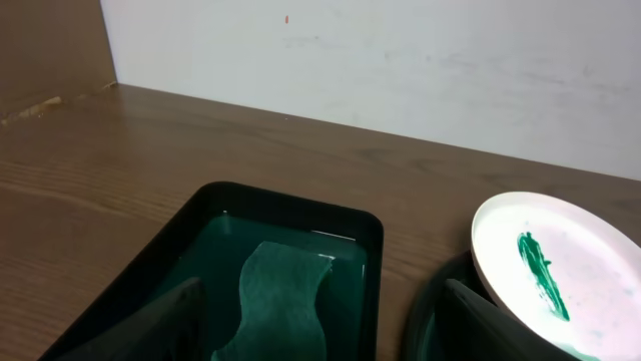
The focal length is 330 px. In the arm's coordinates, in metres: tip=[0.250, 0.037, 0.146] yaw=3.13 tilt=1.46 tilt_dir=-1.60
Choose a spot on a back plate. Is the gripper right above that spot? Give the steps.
Back plate: pixel (561, 266)
Spot straight below the gripper: below the picture
Offset right in the picture ≈ 0.251 m
Offset up in the picture ≈ 0.160 m
Picture right, in the arm's axes = (cos(yaw), sin(yaw)) = (cos(3.13), sin(3.13)) = (-1.000, 0.012)
Picture up, in the arm's axes = (-sin(yaw), cos(yaw)) = (-0.012, -1.000)
Move = offset right × picture right + offset up × picture up = 0.251 × (-1.000, 0.012) + 0.160 × (-0.012, -1.000) = (-0.253, -0.157) m
Goal = tip + move = (0.250, 0.037) + (-0.253, -0.157) = (-0.003, -0.120) m
Distance to move = √((-0.253)² + (-0.157)²) = 0.298 m
Lined up (within 0.02 m)? 0.298 ≥ 0.02, so no
